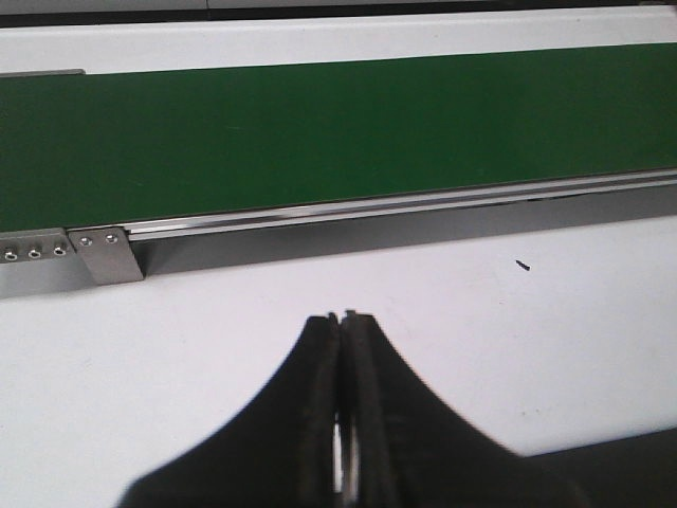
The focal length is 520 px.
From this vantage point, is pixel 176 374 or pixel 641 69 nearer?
pixel 176 374

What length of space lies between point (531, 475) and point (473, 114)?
1.295 feet

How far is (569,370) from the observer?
1.251 ft

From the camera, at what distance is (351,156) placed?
0.389 metres

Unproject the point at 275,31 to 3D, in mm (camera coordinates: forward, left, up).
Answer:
(582, 71, 222)

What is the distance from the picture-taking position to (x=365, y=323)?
11.2 cm

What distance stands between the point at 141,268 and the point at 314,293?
0.131 meters

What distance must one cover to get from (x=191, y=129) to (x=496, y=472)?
36.9 centimetres

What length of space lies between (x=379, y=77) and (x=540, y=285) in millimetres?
217

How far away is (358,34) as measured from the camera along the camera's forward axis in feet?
1.941

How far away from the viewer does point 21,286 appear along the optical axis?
0.382 metres

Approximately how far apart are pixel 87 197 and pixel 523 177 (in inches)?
12.17

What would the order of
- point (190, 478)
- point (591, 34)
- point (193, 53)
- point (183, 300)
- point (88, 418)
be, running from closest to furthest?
point (190, 478) → point (88, 418) → point (183, 300) → point (193, 53) → point (591, 34)

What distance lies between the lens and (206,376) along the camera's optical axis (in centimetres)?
35.6

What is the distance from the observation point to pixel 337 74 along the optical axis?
441 mm

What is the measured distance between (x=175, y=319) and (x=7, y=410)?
0.114m

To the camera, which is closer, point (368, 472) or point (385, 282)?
point (368, 472)

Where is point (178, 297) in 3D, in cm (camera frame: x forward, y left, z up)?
(38.8, 12.0, -5.0)

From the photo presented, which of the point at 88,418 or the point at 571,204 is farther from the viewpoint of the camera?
the point at 571,204

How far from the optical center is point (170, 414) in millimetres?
340

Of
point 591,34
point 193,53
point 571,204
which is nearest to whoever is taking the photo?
point 571,204

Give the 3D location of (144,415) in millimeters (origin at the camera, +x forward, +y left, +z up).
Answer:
(339, 126, -120)

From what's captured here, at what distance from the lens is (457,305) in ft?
1.327
